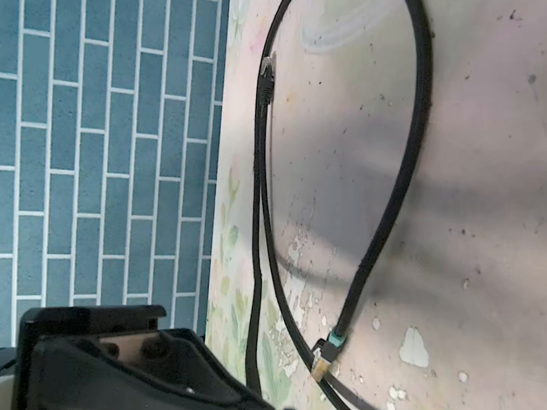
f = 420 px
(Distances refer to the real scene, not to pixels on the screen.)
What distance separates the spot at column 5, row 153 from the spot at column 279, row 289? 48.3 centimeters
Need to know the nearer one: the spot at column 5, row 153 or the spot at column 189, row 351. the spot at column 189, row 351
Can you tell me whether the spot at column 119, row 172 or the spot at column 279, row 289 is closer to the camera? the spot at column 279, row 289
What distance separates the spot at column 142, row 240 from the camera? 68.6 centimeters
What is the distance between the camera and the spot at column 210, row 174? 70.7 centimeters
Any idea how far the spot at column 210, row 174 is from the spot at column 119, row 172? 14.9 centimeters
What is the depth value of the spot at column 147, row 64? 64.8 centimeters
